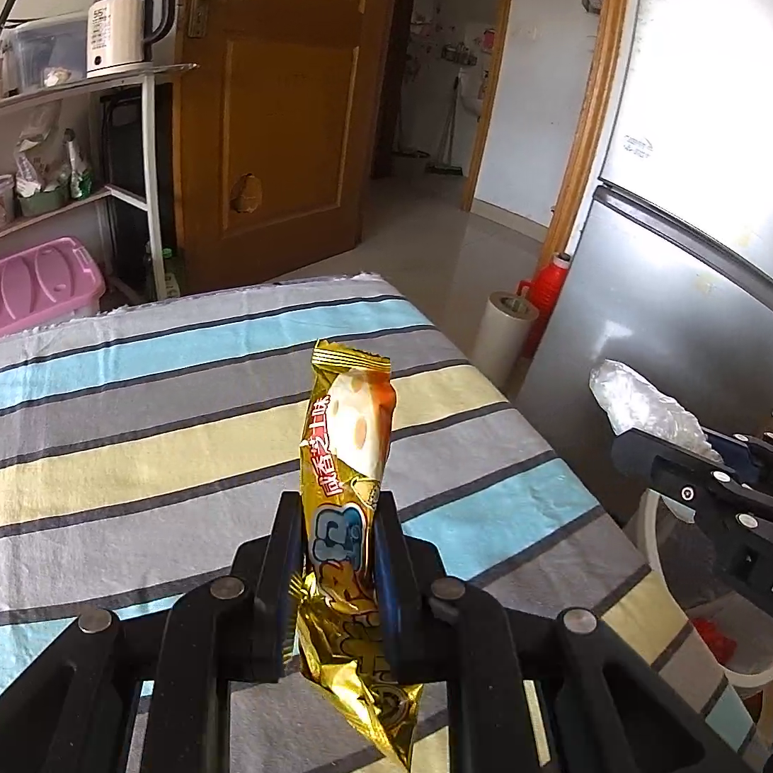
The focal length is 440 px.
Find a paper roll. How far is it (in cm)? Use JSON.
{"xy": [507, 319], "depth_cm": 94.3}
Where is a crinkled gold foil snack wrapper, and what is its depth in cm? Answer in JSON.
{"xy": [346, 437], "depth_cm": 11.7}
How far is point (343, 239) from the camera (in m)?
1.624
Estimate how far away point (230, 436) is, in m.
0.252
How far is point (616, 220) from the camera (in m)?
0.567
